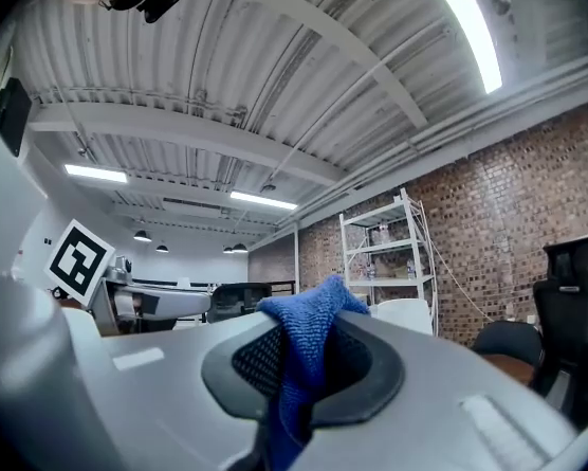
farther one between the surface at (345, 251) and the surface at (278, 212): the surface at (278, 212)
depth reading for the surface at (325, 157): 2.4 meters
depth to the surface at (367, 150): 2.2 meters
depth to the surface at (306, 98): 1.4 meters
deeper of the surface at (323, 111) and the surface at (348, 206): the surface at (348, 206)
